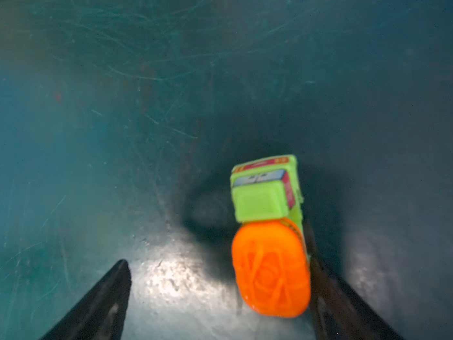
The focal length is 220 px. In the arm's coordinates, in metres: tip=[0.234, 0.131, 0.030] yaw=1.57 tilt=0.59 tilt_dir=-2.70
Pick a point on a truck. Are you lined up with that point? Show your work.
Truck: at (265, 202)
Going straight down, the gripper lands at: (222, 250)
Gap right in the image ≈ 0.025 m
Gap up in the image ≈ 0.031 m
Image right, in the arm's axes = (cos(yaw), sin(yaw)) = (cos(1.57), sin(1.57)) = (0.001, 1.000)
Image up, in the arm's axes = (-sin(yaw), cos(yaw)) = (-1.000, 0.001)
Move = gap right × image right + gap up × image up = 0.025 × (0.001, 1.000) + 0.031 × (-1.000, 0.001) = (-0.031, 0.025) m
New position = tip + move = (0.234, 0.131) + (-0.031, 0.025) = (0.203, 0.156) m
Distance to move = √((-0.031)² + 0.025²) = 0.040 m
Lined up (within 0.02 m)? 0.040 ≥ 0.02, so no
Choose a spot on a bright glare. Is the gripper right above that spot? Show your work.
Bright glare: at (169, 279)
Going straight down, the gripper lands at: (222, 250)
Gap right in the image ≈ -0.030 m
Gap up in the image ≈ -0.018 m
Image right, in the arm's axes = (cos(yaw), sin(yaw)) = (cos(1.57), sin(1.57)) = (0.001, 1.000)
Image up, in the arm's axes = (-sin(yaw), cos(yaw)) = (-1.000, 0.001)
Move = gap right × image right + gap up × image up = -0.030 × (0.001, 1.000) + (-0.018) × (-1.000, 0.001) = (0.018, -0.030) m
New position = tip + move = (0.234, 0.131) + (0.018, -0.030) = (0.252, 0.101) m
Distance to move = √(0.018² + (-0.030)²) = 0.035 m
Lined up (within 0.02 m)? 0.035 ≥ 0.02, so no
